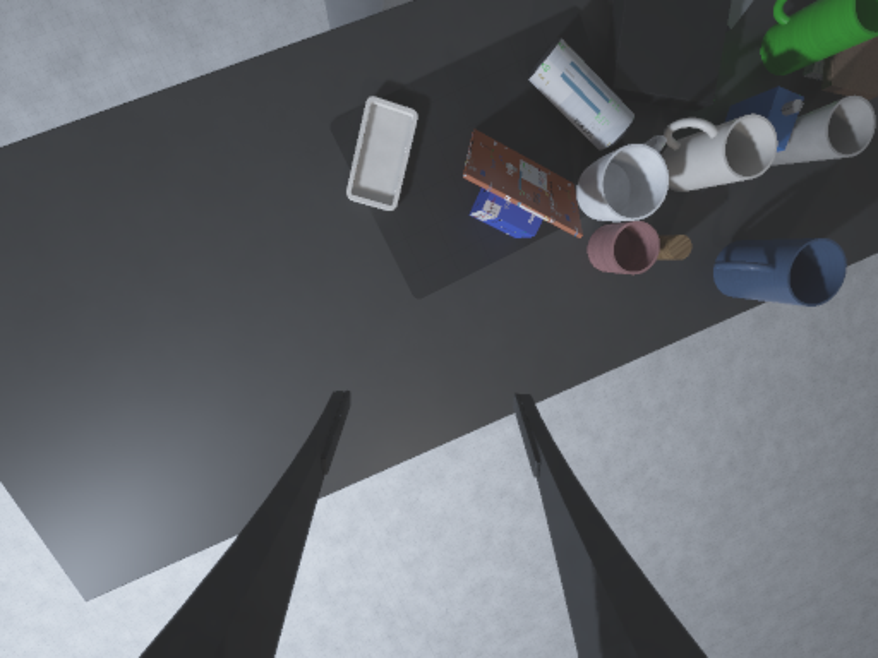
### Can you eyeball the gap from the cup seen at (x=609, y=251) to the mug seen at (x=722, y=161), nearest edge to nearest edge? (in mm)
82

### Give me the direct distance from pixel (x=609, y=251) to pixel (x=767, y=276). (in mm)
202

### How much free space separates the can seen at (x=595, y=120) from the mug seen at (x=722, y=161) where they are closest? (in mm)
43

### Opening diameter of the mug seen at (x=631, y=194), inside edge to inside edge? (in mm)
81

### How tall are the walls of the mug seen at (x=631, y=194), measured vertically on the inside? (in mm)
67

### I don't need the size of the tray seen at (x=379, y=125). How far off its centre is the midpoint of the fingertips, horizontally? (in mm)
168

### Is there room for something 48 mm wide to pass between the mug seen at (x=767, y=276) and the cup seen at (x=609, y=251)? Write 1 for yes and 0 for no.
1

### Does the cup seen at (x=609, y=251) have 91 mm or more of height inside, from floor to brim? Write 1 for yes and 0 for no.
0

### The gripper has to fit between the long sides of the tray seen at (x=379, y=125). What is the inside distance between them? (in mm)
51

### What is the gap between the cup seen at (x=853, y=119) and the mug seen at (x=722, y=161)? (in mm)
60

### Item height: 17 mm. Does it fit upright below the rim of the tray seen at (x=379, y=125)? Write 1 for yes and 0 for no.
0

